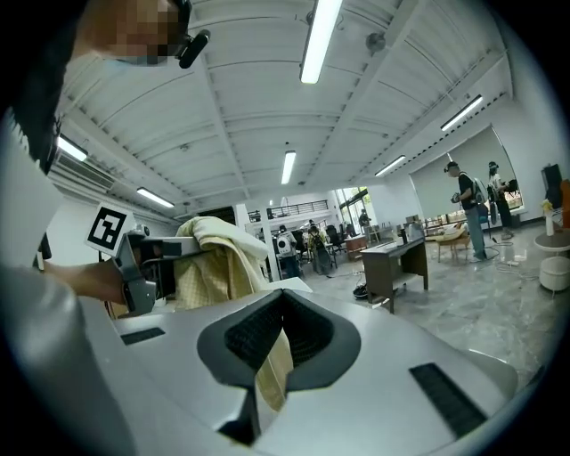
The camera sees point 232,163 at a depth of 90.5 in.
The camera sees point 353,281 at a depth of 95.1 in.
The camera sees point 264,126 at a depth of 72.6 in.
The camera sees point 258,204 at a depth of 159.8 in.
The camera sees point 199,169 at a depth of 95.1 in.
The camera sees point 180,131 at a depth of 56.0 in.
